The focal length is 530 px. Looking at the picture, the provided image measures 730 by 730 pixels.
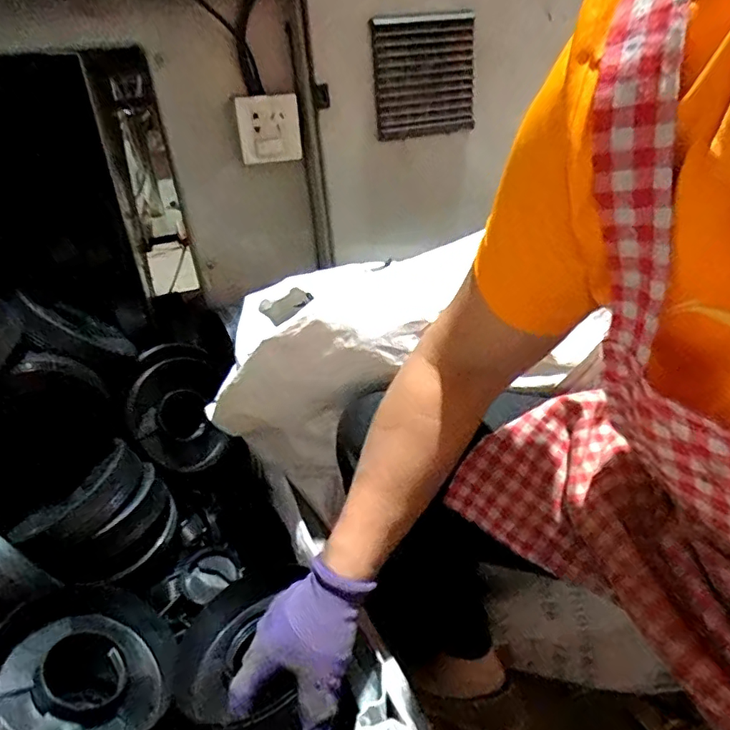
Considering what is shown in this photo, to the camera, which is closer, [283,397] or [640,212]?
[640,212]

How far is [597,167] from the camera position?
0.699 feet

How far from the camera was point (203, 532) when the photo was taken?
0.711 meters

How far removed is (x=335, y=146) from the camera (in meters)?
0.751

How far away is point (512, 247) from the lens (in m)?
0.288

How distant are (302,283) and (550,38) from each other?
50.2cm

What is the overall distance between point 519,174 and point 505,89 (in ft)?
1.980

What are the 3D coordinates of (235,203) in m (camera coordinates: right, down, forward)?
(-0.246, -0.306, 1.005)

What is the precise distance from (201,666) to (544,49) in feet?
2.920

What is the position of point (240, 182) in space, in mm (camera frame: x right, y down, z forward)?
(-231, -338, 985)

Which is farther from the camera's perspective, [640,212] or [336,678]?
[336,678]

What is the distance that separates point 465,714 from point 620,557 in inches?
15.50

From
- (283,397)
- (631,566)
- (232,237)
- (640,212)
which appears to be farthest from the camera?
(232,237)

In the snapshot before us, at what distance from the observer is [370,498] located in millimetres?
402

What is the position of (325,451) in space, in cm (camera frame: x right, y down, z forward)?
(-4.6, 10.2, 62.1)

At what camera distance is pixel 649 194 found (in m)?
0.207

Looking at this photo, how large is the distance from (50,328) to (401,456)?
1.487ft

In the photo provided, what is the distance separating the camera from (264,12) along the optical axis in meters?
0.677

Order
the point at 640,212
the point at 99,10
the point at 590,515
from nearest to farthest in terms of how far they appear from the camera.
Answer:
1. the point at 640,212
2. the point at 590,515
3. the point at 99,10

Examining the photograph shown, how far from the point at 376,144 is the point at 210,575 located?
627 mm

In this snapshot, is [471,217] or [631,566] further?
[471,217]

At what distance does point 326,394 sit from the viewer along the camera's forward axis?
1.754 ft

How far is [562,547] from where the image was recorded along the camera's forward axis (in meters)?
0.424
